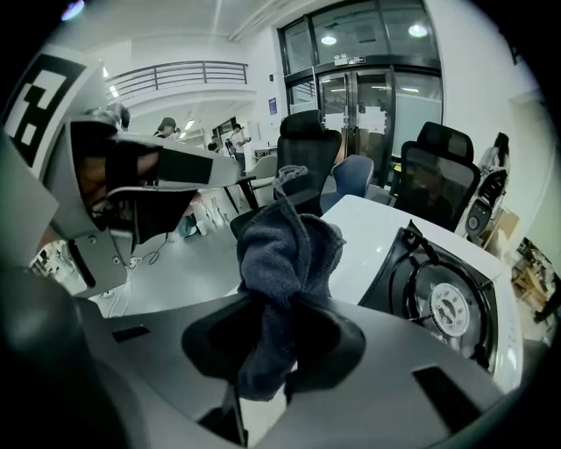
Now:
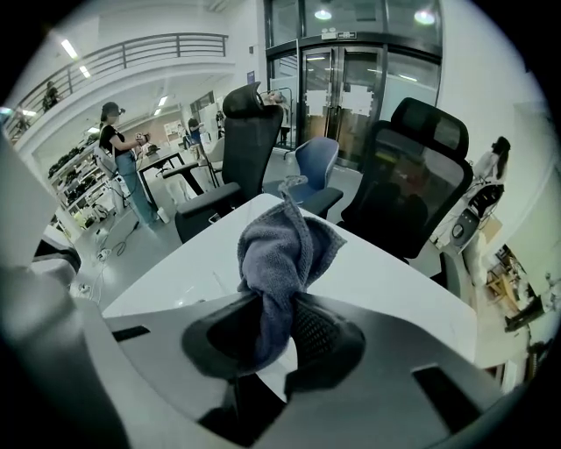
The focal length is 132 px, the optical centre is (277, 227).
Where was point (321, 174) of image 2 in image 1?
[360, 189]
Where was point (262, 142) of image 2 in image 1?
[320, 162]
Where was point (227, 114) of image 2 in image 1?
[283, 135]
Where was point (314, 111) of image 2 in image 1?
hidden
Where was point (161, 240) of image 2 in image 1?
[199, 251]
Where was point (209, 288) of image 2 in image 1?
[357, 249]
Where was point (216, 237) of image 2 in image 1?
[335, 220]
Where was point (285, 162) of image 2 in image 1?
hidden
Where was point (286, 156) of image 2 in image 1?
hidden
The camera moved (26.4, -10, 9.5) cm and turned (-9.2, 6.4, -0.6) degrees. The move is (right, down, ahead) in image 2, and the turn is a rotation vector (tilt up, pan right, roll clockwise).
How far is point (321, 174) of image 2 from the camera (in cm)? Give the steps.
Match in image 1: (360, 189)
Lens distortion: too large to triangulate
Estimated depth ≈ 87.1 cm
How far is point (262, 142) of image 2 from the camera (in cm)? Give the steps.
Match in image 1: (320, 162)
Lens distortion: too large to triangulate
Estimated depth ≈ 56.4 cm
